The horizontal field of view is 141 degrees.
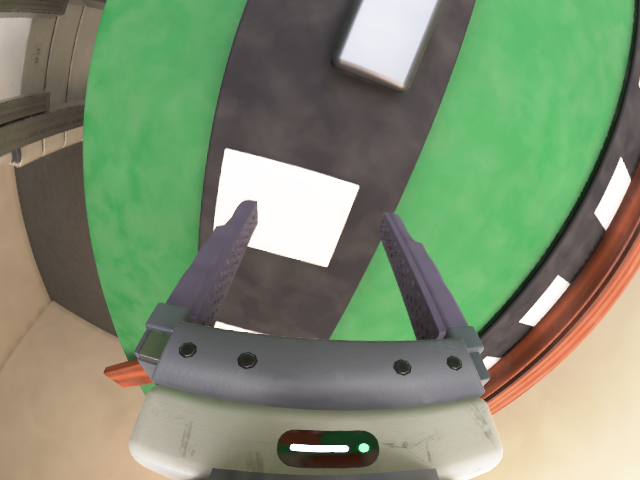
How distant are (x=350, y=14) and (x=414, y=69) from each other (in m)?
0.06

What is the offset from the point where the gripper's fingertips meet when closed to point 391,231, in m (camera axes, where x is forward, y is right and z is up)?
(-0.022, 0.041, -0.010)

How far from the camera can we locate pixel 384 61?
0.14m

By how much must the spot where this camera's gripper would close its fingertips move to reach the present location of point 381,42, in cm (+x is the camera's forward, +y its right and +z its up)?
(-3.3, 4.1, 11.6)

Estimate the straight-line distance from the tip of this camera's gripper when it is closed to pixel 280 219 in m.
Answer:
0.08

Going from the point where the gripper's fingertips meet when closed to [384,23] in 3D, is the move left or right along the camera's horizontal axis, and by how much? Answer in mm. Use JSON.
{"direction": "right", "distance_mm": 43}

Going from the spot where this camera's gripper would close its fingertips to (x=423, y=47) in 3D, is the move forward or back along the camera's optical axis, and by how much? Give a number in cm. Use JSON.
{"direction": "back", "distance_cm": 3.3}

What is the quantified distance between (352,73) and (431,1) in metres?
0.08

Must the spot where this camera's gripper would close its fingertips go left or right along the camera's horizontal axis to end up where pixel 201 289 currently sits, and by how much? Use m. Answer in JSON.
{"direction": "left", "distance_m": 0.043}

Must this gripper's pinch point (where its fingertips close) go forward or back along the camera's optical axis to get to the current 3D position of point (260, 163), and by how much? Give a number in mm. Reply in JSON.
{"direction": "forward", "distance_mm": 40}

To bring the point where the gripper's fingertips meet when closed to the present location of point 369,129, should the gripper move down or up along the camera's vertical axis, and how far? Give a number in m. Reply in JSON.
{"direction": "up", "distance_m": 0.075}

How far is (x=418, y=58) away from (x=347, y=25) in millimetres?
53

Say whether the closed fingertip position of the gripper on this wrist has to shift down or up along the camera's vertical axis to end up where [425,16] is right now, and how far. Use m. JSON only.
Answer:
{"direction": "up", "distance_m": 0.138}

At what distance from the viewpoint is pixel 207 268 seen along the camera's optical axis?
0.10 metres

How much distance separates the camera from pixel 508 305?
1.022 feet

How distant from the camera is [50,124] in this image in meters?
0.29

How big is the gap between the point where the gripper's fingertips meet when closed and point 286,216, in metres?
0.07

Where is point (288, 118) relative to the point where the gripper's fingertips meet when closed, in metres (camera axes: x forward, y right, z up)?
(0.024, -0.025, 0.082)

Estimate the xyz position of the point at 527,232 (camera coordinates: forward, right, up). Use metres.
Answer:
(0.258, 0.265, 0.010)

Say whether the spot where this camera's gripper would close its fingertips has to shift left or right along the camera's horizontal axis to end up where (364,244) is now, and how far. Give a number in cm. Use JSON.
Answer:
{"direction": "right", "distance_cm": 4.3}
